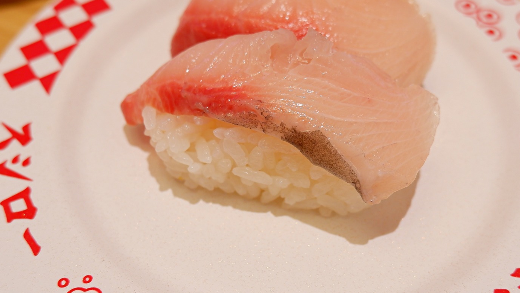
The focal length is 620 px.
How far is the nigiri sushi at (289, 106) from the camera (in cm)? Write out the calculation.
Opposite edges: (159, 68), (427, 156)
Physical size ≈ 6.1 cm
Apparent size = √((427 - 159)² + (156 - 68)²) = 282 px
Depth = focal length · physical size / apparent size = 620 · 6.1 / 282 = 13.4 cm
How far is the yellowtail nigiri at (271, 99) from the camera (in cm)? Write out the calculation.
Opposite edges: (159, 67), (428, 155)
Physical size ≈ 6.1 cm
Apparent size = √((428 - 159)² + (155 - 67)²) = 283 px
Depth = focal length · physical size / apparent size = 620 · 6.1 / 283 = 13.4 cm
